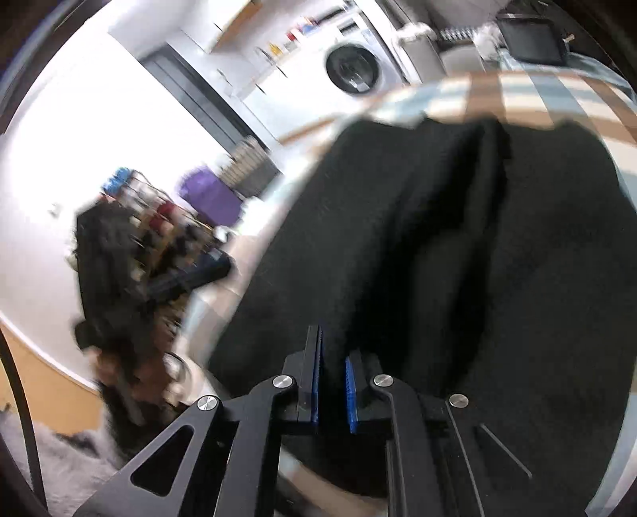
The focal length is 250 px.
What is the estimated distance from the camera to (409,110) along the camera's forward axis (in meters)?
0.325

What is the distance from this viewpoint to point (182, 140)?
149.5 cm

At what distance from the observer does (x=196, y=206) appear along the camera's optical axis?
142.9 cm

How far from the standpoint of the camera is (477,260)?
0.374 feet

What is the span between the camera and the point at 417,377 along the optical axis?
0.335 ft

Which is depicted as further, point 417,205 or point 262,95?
point 262,95

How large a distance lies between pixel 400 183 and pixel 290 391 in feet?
0.507

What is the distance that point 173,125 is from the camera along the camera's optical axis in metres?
1.397

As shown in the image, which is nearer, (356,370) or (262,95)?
(356,370)

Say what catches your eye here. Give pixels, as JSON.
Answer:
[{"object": "black garment", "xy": [498, 259]}]

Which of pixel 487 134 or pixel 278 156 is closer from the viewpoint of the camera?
pixel 487 134

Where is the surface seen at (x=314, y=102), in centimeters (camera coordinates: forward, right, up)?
(212.2, -13.0, 182.1)

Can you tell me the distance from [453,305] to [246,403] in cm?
10.1

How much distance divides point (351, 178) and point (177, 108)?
84.51 inches

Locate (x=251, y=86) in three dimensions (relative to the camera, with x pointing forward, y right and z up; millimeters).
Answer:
(2275, -941, 2342)

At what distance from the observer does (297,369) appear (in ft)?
0.287

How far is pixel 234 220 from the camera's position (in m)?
1.603

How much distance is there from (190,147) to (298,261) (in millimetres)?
2032
